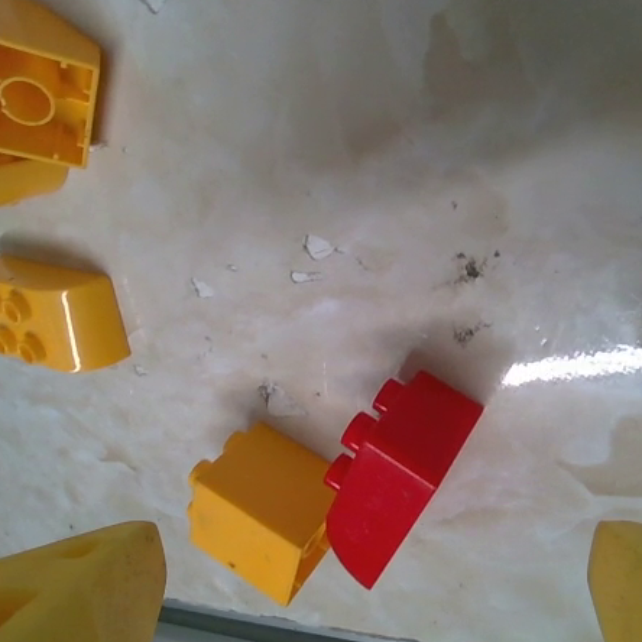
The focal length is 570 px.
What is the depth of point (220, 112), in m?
0.143
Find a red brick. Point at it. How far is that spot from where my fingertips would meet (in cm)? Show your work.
Where the fingertips would meet: at (377, 549), depth ≈ 9.3 cm
Red brick: at (399, 472), depth ≈ 12.4 cm
Forward = object depth - fingertip depth = 12.4 - 9.3 = 3.1 cm
Right of the fingertips ≈ 0.5 cm
Down from the fingertips ≈ -0.5 cm
Distance = sqrt(forward^2 + right^2 + down^2) = sqrt(3.1^2 + 0.5^2 + (-0.5)^2) = 3.2 cm
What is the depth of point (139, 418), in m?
0.224
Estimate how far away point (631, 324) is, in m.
0.118
